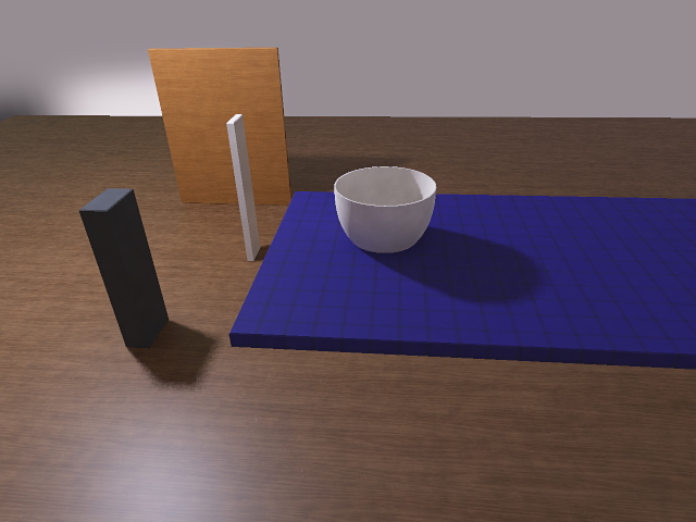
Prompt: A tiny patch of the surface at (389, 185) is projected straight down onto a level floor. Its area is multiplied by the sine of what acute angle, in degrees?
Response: 6

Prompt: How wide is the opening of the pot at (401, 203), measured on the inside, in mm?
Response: 199

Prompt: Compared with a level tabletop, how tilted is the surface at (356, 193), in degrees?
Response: 81

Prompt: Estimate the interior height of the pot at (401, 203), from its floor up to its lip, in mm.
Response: 110

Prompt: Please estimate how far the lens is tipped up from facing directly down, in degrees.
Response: 58

